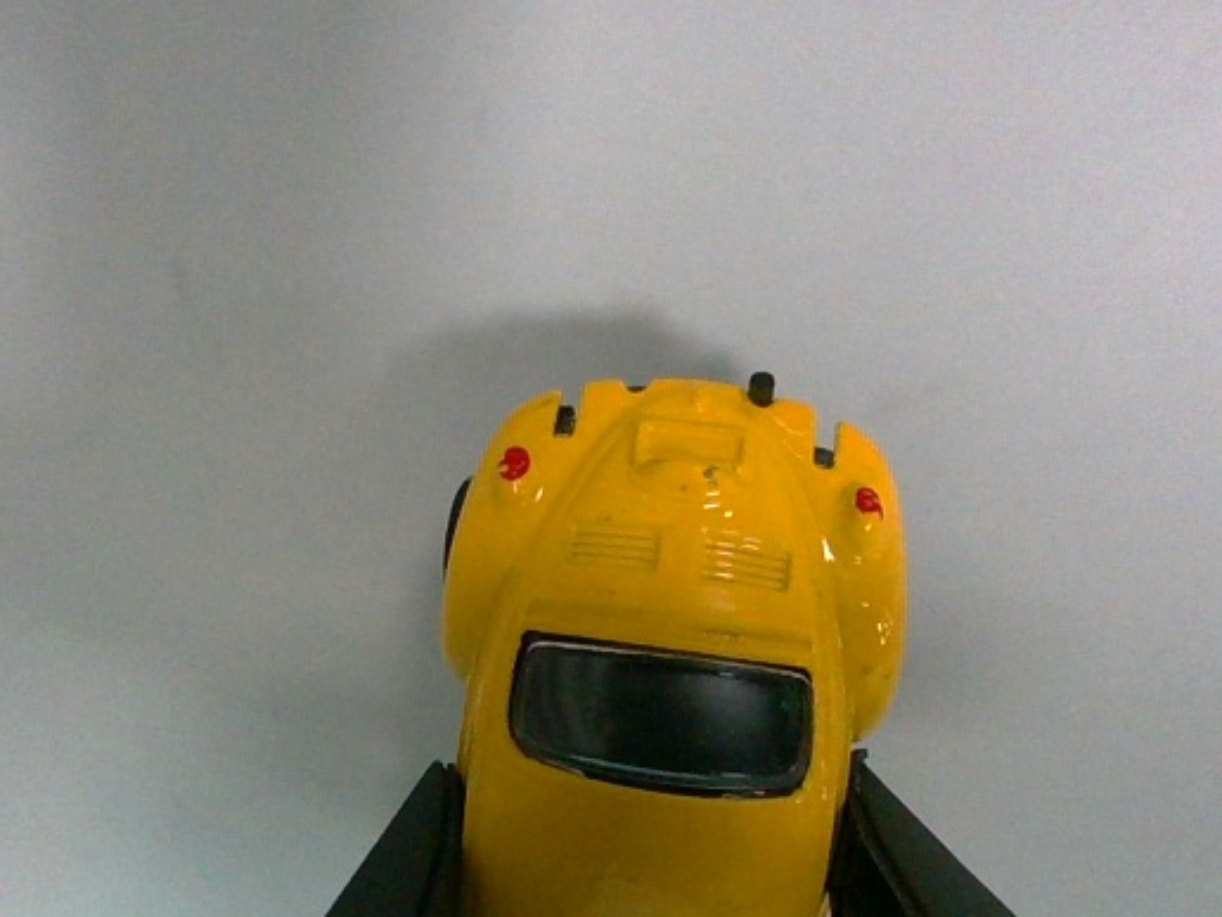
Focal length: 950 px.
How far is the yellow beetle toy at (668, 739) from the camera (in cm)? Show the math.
Physical span ≈ 3.5 cm
Edge pixels: (462, 739), (856, 739)
Apparent span = 856 - 462 = 394 px
Depth = focal length × physical span / apparent span = 950 × 3.5 / 394 = 8.4 cm
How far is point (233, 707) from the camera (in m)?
0.167
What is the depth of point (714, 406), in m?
0.088
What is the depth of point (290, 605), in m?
0.153
